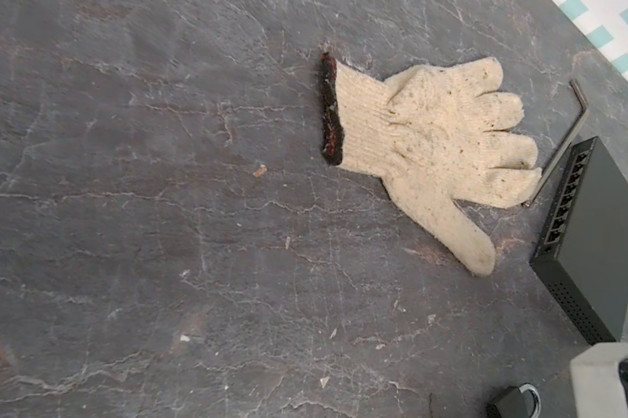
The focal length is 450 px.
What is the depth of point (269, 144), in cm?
25.3
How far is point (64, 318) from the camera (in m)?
0.18
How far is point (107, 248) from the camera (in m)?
0.20
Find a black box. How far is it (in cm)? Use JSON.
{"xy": [586, 249], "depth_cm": 38.0}
